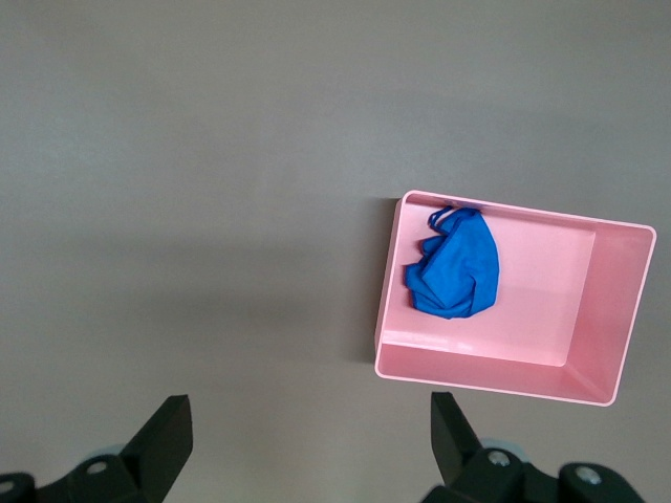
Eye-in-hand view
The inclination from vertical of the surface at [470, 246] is 65 degrees.
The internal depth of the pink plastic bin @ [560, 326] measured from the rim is 0.10 m.
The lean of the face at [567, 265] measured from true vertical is 90 degrees.
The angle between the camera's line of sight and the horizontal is 82 degrees.
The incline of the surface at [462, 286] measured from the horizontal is 12 degrees.
